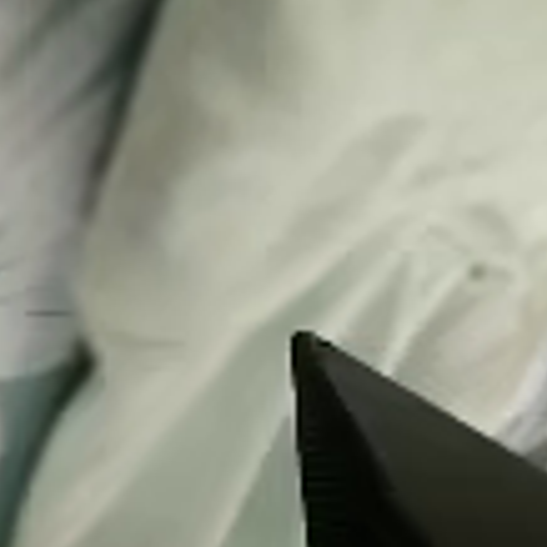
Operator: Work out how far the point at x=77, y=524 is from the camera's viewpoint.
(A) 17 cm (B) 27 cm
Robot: (B) 27 cm
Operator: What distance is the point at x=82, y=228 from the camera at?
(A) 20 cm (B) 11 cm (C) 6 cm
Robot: (A) 20 cm
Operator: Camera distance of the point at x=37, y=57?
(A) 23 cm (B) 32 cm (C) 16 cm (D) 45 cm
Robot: (C) 16 cm
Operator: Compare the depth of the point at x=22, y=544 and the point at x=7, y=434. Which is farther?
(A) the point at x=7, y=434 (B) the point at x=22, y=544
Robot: (B) the point at x=22, y=544
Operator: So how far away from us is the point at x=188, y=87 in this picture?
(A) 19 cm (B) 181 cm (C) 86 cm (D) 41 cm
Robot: (A) 19 cm
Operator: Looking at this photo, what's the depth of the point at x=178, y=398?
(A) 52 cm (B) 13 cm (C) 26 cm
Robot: (C) 26 cm
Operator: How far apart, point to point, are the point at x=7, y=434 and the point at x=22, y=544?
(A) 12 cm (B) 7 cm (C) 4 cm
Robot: (C) 4 cm
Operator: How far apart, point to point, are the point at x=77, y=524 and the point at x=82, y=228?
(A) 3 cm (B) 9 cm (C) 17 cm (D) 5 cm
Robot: (B) 9 cm
